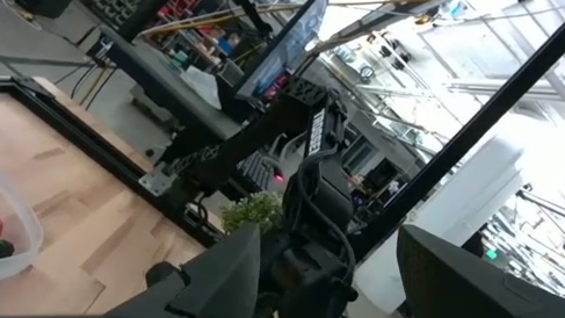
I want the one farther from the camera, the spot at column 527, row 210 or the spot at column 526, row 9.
spot at column 527, row 210
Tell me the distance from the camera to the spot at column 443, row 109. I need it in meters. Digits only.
4.97
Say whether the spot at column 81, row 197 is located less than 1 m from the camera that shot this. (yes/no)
yes
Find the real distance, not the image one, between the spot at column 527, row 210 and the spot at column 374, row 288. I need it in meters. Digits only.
2.55
